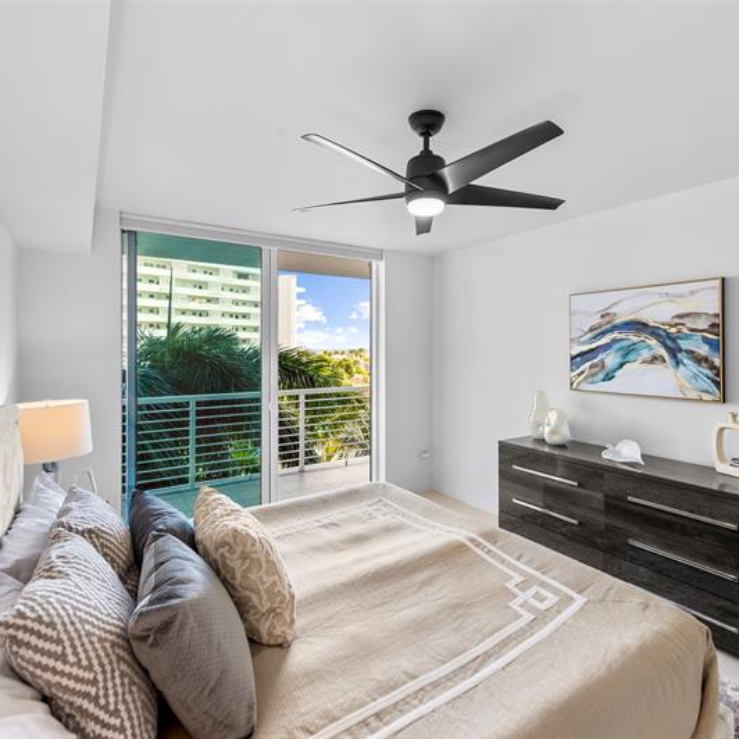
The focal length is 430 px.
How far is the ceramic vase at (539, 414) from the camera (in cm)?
340.1
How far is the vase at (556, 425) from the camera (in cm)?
326.0
